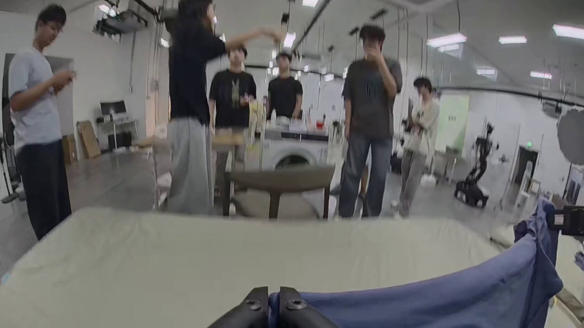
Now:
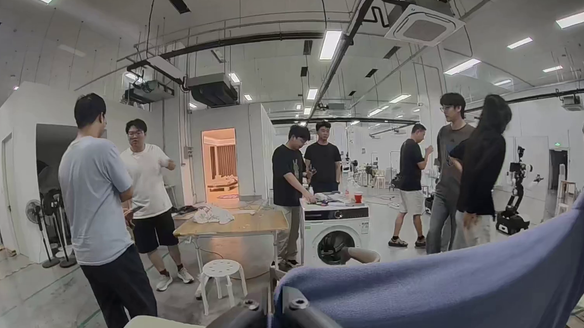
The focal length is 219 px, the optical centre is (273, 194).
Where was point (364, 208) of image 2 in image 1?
[324, 136]
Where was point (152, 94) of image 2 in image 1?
[124, 24]
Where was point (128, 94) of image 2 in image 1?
[100, 24]
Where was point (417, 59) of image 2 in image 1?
[402, 25]
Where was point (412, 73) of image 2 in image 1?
[395, 38]
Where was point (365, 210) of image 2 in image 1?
[324, 136]
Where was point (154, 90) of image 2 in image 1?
[127, 20]
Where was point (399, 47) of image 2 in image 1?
[387, 10]
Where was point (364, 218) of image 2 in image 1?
[324, 144]
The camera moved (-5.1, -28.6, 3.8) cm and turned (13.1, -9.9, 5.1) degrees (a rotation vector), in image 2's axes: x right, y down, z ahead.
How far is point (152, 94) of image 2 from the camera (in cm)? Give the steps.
Match in image 1: (124, 24)
Lens distortion: too large to triangulate
Estimated depth ≈ 500.4 cm
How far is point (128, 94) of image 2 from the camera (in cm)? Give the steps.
Match in image 1: (100, 24)
Lens distortion: too large to triangulate
Estimated depth ≈ 469.2 cm
